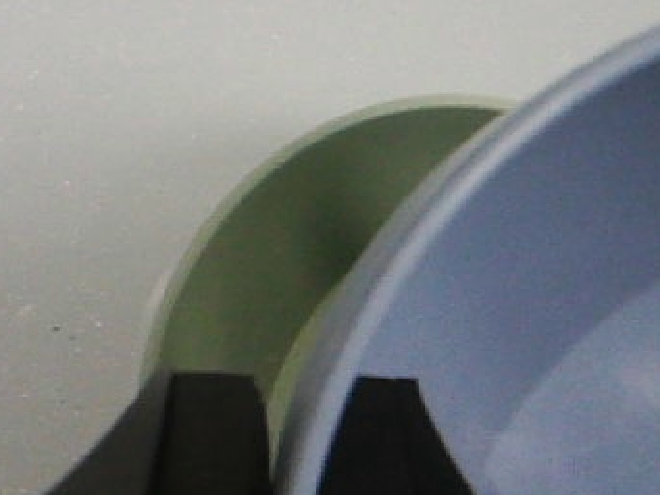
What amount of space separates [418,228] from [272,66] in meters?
0.142

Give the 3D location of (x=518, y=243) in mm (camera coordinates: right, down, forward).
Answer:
(29, -1, 146)

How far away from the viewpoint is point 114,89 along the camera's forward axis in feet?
0.793

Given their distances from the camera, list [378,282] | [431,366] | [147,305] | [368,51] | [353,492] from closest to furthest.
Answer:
1. [353,492]
2. [378,282]
3. [431,366]
4. [147,305]
5. [368,51]

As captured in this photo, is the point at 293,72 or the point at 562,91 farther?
the point at 293,72

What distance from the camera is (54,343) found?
23.2cm

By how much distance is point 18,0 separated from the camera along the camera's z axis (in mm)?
239

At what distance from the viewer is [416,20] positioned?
262 millimetres

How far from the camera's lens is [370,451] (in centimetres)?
9.9

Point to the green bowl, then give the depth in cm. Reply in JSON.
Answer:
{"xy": [285, 245], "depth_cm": 20.2}

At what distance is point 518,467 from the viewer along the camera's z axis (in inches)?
6.47

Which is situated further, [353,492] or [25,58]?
[25,58]

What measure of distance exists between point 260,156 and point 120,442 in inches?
6.28

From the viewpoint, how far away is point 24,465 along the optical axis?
0.750 ft

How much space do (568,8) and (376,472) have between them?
0.687 ft

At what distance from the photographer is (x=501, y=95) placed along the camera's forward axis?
265 mm

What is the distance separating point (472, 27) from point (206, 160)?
0.084 metres

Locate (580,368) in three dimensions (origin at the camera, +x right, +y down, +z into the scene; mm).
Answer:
(43, 21, 164)
